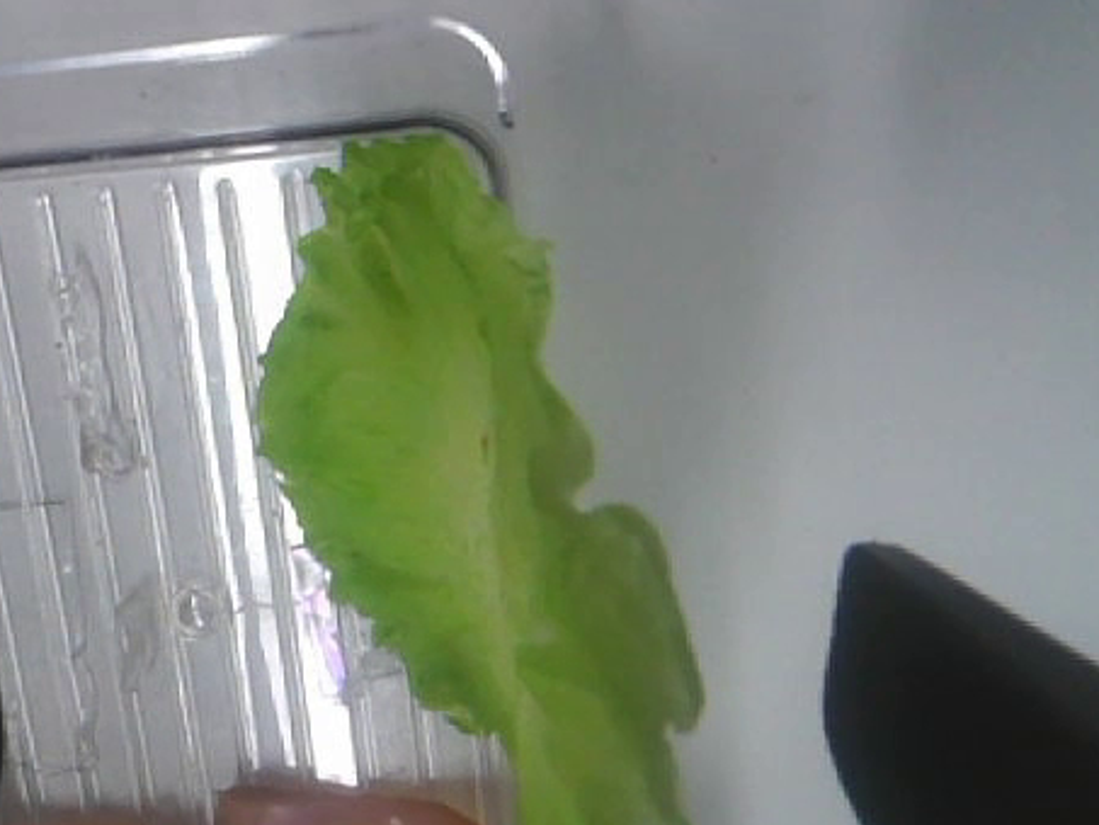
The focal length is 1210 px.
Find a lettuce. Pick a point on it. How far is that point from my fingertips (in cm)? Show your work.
Where the fingertips would meet: pixel (393, 652), depth ≈ 12.0 cm
Lettuce: pixel (452, 530), depth ≈ 19.7 cm
Ahead = object depth - fingertip depth = 19.7 - 12.0 = 7.7 cm
Right of the fingertips ≈ 1.0 cm
Down from the fingertips ≈ 0.0 cm
Straight-line distance = sqrt(ahead^2 + right^2 + down^2) = sqrt(7.7^2 + 1.0^2 + 0.0^2) = 7.8 cm
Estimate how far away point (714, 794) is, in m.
0.212
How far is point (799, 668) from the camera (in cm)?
20.4
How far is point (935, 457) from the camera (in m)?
0.192
